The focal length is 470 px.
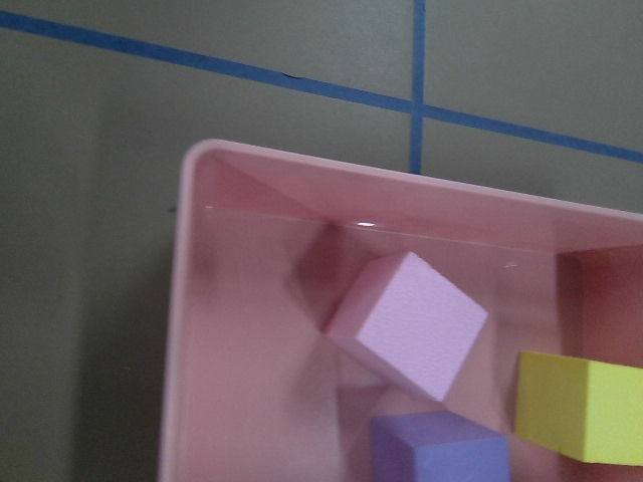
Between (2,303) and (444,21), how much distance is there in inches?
14.28

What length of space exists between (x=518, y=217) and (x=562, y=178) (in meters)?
0.144

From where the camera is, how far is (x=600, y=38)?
415 mm

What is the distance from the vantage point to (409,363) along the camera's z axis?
25.7 centimetres

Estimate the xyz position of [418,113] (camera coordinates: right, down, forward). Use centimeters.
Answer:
(7.3, -9.8, 35.2)

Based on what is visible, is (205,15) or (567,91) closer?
(205,15)

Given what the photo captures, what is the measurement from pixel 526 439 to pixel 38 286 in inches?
13.65

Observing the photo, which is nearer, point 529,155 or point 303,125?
point 303,125

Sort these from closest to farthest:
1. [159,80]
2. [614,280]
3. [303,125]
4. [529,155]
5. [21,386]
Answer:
[21,386] → [159,80] → [303,125] → [614,280] → [529,155]

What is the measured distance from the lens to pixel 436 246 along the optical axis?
340 millimetres

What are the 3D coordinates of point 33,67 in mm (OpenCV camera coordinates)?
(-172, -105, 278)

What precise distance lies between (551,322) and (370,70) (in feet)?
0.780

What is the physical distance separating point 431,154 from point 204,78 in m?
0.171

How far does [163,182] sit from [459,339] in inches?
8.00

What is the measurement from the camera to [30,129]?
274 mm

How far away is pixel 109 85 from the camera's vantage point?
28.9 cm

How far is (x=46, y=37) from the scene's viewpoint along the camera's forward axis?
11.06 inches

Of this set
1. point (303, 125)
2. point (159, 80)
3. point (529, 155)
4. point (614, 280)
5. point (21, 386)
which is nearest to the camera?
point (21, 386)

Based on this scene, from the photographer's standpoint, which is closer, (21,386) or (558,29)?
(21,386)

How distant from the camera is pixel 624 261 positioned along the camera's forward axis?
34.4 cm

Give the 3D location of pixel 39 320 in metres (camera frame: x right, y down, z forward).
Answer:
(-0.161, 0.045, 0.266)

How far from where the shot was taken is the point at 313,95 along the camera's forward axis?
329mm

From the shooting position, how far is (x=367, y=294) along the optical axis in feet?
0.920
